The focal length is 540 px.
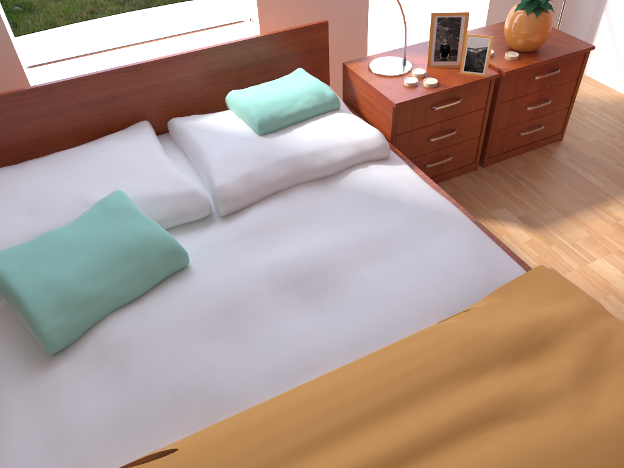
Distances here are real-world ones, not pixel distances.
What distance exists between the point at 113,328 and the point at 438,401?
0.76 meters

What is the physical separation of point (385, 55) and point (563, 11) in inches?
45.2

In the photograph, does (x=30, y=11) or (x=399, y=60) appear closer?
(x=399, y=60)

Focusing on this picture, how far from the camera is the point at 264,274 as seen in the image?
1.39 m

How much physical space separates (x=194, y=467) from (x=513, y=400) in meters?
0.63

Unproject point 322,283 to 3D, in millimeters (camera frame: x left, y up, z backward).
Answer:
(-26, -127, -1379)

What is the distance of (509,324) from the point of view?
3.94 feet

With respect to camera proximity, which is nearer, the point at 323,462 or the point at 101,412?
the point at 323,462

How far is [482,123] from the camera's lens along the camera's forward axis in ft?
6.85

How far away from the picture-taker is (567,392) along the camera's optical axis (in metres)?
1.08

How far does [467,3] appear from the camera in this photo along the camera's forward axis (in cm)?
278

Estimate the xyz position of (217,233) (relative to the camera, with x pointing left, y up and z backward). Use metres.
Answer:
(0.27, 0.00, -1.54)

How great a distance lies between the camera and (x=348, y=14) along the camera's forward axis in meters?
2.34

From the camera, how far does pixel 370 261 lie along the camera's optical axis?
1448 mm

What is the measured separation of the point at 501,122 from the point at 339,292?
119 cm

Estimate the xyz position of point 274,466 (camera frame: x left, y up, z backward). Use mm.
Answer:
(70, -432, -1005)

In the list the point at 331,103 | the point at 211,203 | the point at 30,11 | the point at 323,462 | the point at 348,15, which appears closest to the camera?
the point at 323,462

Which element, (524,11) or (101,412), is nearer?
(101,412)

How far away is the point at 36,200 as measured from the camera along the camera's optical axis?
61.4 inches

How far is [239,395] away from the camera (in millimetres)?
1154

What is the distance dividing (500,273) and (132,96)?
1342mm

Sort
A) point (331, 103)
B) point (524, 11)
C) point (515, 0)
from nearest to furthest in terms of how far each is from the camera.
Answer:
point (331, 103) → point (524, 11) → point (515, 0)

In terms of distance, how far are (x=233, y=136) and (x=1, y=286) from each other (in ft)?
2.68
